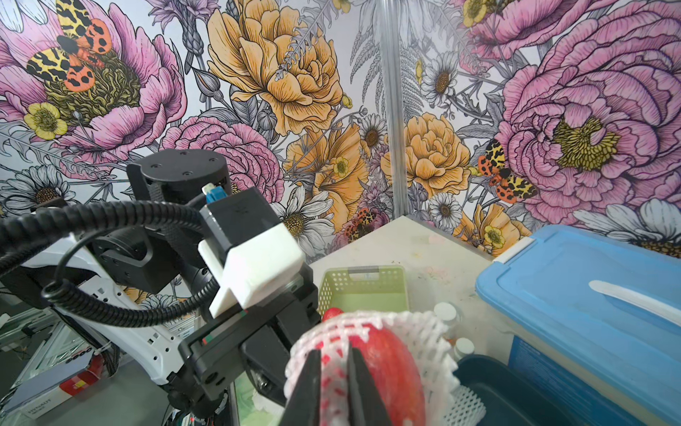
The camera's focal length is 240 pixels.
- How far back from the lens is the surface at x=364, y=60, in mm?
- The surface at x=364, y=60 sits about 712 millimetres away.
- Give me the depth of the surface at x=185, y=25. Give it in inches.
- It's roughly 20.3 inches from the lens.
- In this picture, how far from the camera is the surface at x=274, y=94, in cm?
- Roughly 63.6 centimetres from the viewpoint.
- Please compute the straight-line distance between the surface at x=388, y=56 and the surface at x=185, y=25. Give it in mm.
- It comes to 540 millimetres.
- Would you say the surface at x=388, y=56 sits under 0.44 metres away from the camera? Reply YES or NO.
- NO
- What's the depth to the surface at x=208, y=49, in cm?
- Approximately 54.4 centimetres.
